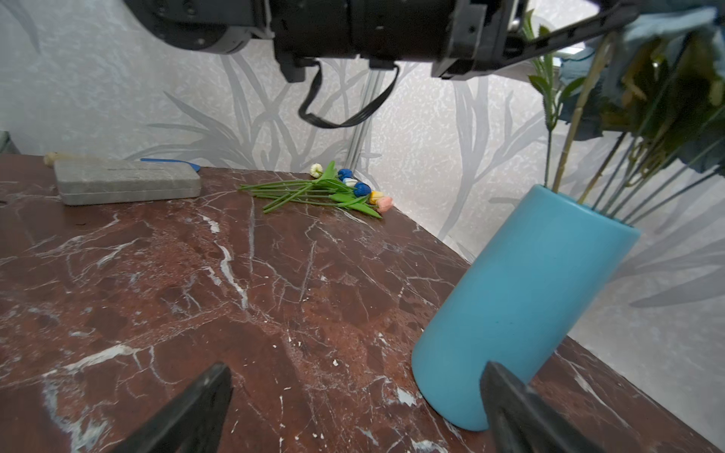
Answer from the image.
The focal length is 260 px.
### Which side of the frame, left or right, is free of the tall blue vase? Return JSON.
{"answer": "left"}

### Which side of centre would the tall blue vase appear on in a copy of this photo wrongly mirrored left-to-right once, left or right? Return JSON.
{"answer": "left"}

